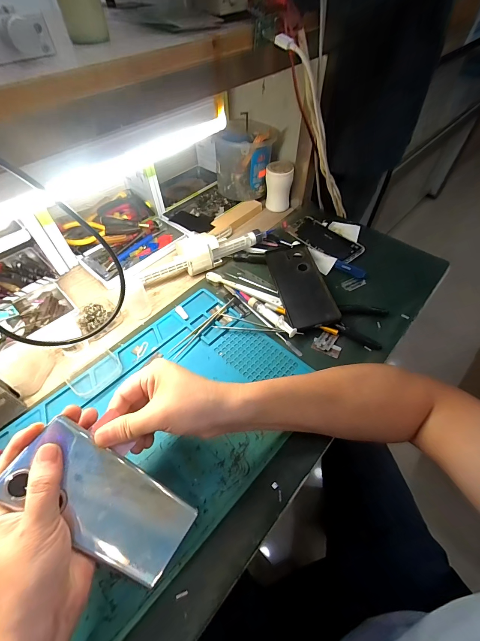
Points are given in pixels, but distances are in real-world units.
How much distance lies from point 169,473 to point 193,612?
0.114m

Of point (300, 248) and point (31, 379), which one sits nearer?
point (31, 379)

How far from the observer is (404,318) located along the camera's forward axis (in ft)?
1.422

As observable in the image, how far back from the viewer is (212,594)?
0.853 feet

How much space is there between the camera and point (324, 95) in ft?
1.549

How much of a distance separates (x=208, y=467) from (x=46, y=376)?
0.250 metres

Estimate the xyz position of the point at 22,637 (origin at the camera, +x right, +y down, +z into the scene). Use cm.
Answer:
(-14.2, 20.6, 19.1)

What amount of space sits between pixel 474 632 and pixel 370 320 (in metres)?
0.316

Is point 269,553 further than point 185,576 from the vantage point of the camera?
Yes

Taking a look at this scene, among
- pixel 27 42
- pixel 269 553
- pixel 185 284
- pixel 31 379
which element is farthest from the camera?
pixel 269 553

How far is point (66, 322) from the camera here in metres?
0.440

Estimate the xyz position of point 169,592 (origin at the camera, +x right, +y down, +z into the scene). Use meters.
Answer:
(-0.062, 0.241, 0.260)

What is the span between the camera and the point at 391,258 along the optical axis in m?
0.558

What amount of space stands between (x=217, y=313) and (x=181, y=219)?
255 mm

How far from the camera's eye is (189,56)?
28.2 cm

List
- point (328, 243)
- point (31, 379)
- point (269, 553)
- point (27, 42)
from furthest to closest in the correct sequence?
point (269, 553) > point (328, 243) > point (31, 379) > point (27, 42)

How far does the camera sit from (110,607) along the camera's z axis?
255 mm

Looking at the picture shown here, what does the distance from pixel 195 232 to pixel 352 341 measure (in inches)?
13.43

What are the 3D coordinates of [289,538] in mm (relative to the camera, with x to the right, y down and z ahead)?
(147, 644, 869)

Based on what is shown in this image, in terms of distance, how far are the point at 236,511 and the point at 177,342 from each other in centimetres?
22.0

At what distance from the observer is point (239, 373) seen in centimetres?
39.0

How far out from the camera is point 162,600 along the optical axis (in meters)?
0.257

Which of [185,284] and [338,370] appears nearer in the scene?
[338,370]
